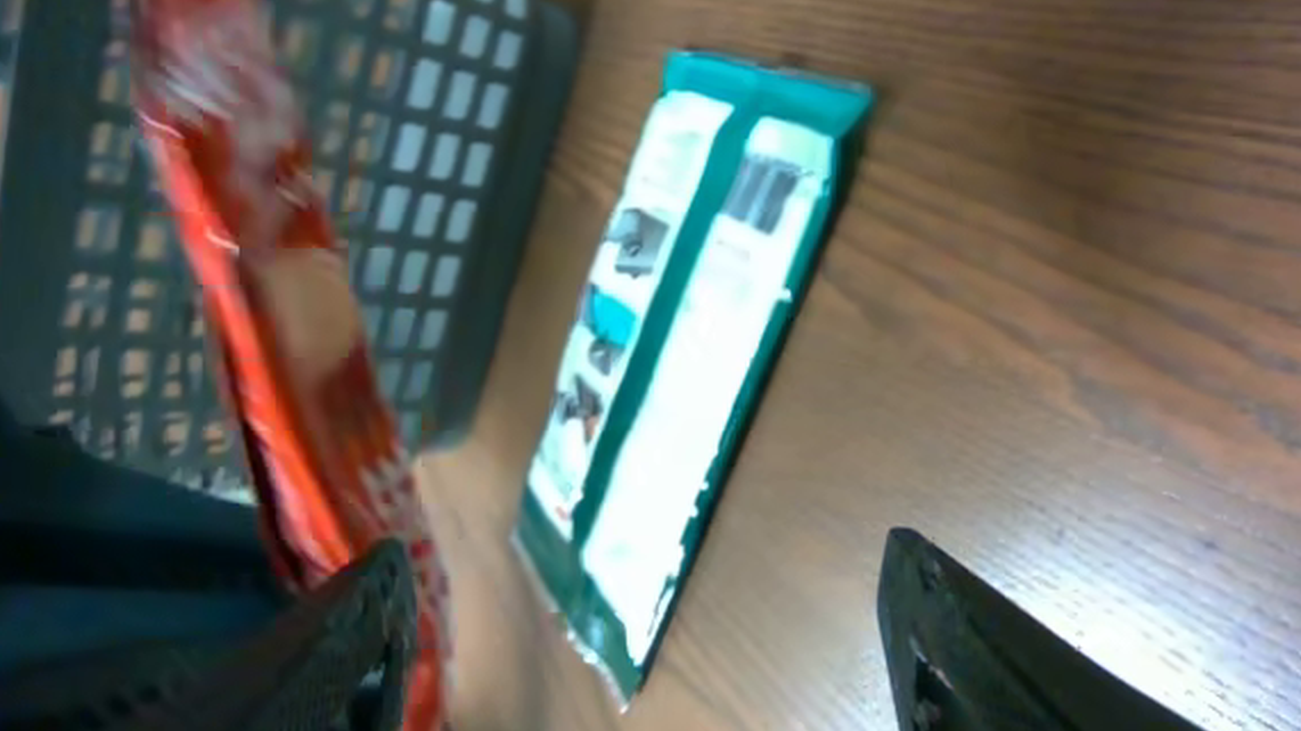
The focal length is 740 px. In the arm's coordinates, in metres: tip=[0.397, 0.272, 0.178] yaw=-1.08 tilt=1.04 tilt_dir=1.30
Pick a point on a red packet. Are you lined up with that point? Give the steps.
Red packet: at (254, 331)
Going straight down, the gripper lands at: (1141, 534)
Gap right in the picture ≈ -0.017 m
Gap up in the picture ≈ 0.032 m
Picture right, in the arm's axes = (cos(yaw), sin(yaw)) = (cos(-1.08), sin(-1.08)) = (0.471, -0.882)
Picture up, in the arm's axes = (-sin(yaw), cos(yaw)) = (0.882, 0.471)
Move = gap right · picture right + gap up · picture up = -0.017 · (0.471, -0.882) + 0.032 · (0.882, 0.471) = (0.020, 0.030) m
New position = tip + move = (0.397, 0.272) + (0.020, 0.030) = (0.417, 0.302) m
Length of the move = √(0.020² + 0.030²) = 0.036 m
Lined up (within 0.02 m)? 0.036 ≥ 0.02, so no
